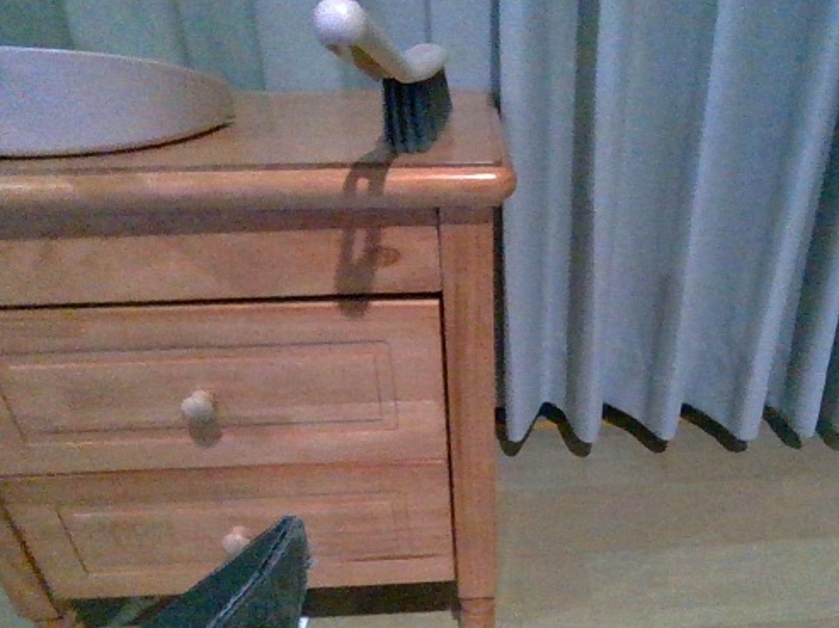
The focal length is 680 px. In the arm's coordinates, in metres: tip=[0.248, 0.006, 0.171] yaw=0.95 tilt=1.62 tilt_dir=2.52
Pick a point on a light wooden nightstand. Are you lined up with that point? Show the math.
Light wooden nightstand: at (237, 319)
Where the gripper would land if lowered straight down: below the picture
Offset right in the picture ≈ -0.217 m
Offset up in the picture ≈ 0.374 m
Picture right, in the arm's axes = (cos(yaw), sin(yaw)) = (cos(0.95), sin(0.95)) = (0.582, 0.813)
Picture up, in the arm's axes = (-sin(yaw), cos(yaw)) = (-0.813, 0.582)
Move = offset right × picture right + offset up × picture up = -0.217 × (0.582, 0.813) + 0.374 × (-0.813, 0.582) = (-0.430, 0.041) m
New position = tip + move = (0.248, 0.006) + (-0.430, 0.041) = (-0.182, 0.047) m
Length of the move = √((-0.430)² + 0.041²) = 0.432 m
Lined up (within 0.02 m)? 0.432 ≥ 0.02, so no
